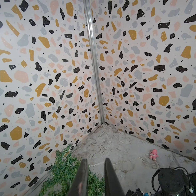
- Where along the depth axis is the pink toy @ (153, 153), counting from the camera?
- In camera coordinates, the pink toy @ (153, 153) has a depth of 68.6 centimeters.
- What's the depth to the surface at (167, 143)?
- The picture puts the surface at (167, 143) at a depth of 76.2 centimeters.
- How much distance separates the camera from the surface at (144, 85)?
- Looking through the camera, the surface at (144, 85) is about 72.3 centimeters away.
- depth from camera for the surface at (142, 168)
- The distance between the lens and the surface at (142, 168) is 63.7 centimeters.
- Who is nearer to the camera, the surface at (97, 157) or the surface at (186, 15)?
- Of the surface at (186, 15) and the surface at (97, 157), the one nearer the lens is the surface at (186, 15).
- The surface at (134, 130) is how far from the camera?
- In camera coordinates, the surface at (134, 130) has a depth of 89.7 centimeters.
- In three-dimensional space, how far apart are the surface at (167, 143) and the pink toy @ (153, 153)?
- The distance separating the surface at (167, 143) and the pink toy @ (153, 153) is roughly 15.7 centimeters.
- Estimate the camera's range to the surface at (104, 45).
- The distance between the lens and the surface at (104, 45) is 79.3 centimeters.
